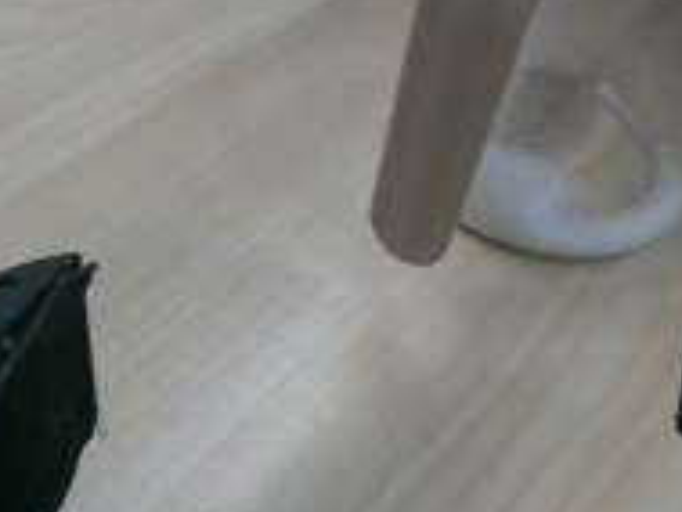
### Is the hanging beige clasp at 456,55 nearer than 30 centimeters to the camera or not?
yes

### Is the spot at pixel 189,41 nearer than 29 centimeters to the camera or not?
yes

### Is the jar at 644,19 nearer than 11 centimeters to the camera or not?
no

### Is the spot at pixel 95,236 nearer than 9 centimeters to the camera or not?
no

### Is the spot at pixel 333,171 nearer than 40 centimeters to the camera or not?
yes

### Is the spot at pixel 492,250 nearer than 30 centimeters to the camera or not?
yes

